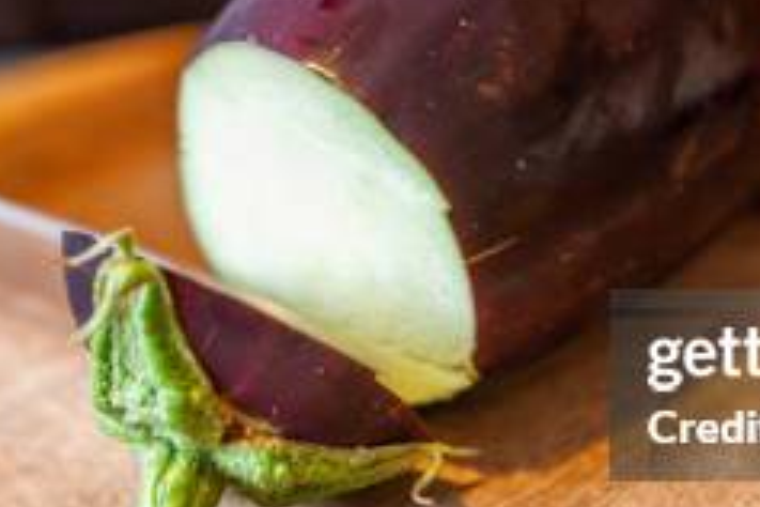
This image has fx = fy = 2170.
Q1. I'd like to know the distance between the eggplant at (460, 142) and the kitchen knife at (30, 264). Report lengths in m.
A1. 0.090 m.

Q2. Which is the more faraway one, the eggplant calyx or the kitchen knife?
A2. The kitchen knife.

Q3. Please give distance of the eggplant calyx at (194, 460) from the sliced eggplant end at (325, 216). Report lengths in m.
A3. 0.044 m.

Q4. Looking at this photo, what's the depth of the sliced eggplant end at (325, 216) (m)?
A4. 0.338 m.

